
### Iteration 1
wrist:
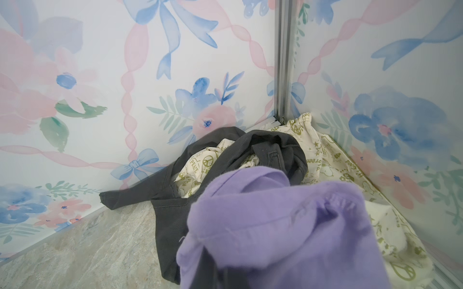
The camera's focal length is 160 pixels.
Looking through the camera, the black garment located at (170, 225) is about 38 cm away.
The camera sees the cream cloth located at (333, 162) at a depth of 43 cm.
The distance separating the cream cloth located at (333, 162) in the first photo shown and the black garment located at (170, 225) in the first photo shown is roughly 44 cm.

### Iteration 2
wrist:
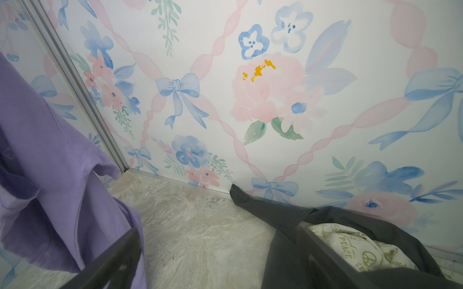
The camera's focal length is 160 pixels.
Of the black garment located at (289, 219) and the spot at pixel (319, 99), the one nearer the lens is the spot at pixel (319, 99).
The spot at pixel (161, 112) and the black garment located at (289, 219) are 50 cm apart.
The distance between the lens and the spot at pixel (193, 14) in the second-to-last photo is 33 cm.
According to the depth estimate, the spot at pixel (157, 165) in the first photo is 54 cm from the camera.
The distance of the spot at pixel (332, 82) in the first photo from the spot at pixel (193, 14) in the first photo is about 33 cm.
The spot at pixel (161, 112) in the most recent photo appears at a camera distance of 53 cm.
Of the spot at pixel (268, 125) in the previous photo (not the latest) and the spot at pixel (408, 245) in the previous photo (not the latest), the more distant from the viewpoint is the spot at pixel (268, 125) in the previous photo (not the latest).
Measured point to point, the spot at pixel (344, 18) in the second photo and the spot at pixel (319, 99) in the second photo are 13 cm apart.
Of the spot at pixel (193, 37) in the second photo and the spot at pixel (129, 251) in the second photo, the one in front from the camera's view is the spot at pixel (129, 251) in the second photo.
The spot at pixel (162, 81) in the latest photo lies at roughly 47 cm from the camera.
